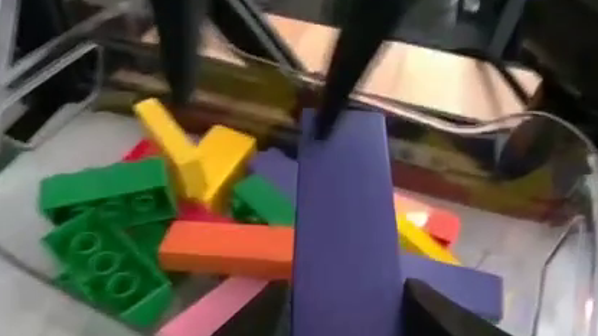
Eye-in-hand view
**Question:** From what you can see, is the green brick at (110, 274) too wide to fit between fingers opened to 2 cm?
**Answer:** Yes.

**Question:** can you tell me if the green block at (123, 189) is down or up from the green brick at (110, 274) in the picture?
**Answer:** up

**Question:** Vertically in the image, from the long yellow block at (167, 134) to the green brick at (110, 274): up or down?
**Answer:** down

